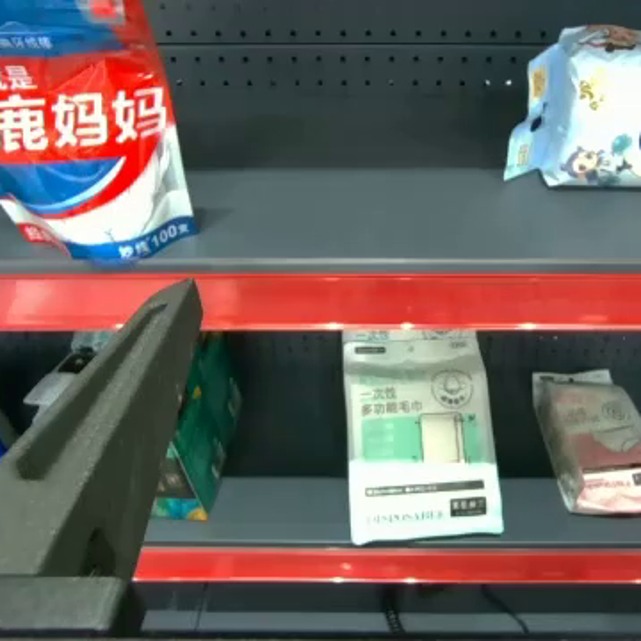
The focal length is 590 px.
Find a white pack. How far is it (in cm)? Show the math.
Location: (419, 424)
Edges: (350, 438), (490, 431)
Span in pixels = sqrt((490 - 350)^2 + (438 - 431)^2) = 140 px
True span ≈ 16.7 cm
Distance from the camera = focal length * true span / span in pixels = 590 * 16.7 / 140 = 70.4 cm
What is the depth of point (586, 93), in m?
0.415
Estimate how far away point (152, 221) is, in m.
0.395
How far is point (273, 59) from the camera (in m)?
0.604
